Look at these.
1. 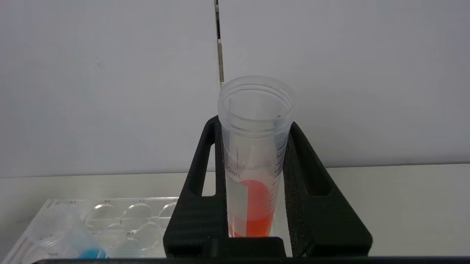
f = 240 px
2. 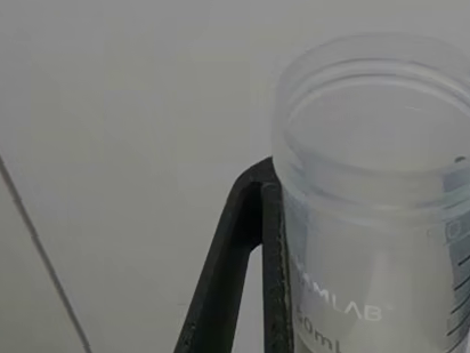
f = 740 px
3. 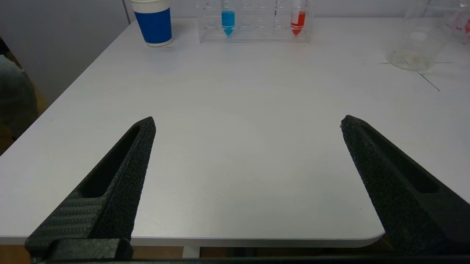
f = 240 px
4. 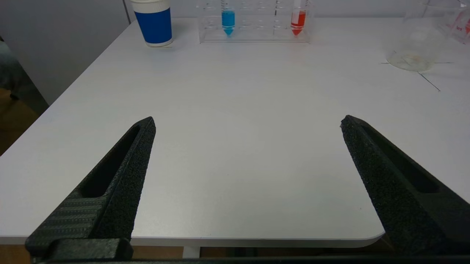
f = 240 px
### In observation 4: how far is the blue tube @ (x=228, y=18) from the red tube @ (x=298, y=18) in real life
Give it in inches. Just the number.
5.9

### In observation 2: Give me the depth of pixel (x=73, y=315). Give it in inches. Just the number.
20.8

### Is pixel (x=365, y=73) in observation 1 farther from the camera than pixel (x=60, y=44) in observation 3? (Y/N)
N

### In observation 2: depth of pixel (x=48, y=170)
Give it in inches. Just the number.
17.4

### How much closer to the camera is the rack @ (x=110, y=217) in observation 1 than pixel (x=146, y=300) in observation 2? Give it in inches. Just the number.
6.3

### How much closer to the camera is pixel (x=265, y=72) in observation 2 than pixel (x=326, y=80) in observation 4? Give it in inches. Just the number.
2.3

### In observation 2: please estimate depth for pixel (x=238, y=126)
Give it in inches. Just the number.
14.6

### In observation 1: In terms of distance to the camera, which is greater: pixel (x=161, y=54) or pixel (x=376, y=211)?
pixel (x=376, y=211)

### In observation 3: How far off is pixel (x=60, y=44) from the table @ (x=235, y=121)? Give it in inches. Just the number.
29.7

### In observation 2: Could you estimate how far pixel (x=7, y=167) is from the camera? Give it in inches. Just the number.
17.8

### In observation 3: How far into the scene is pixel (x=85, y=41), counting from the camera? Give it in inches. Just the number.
29.4

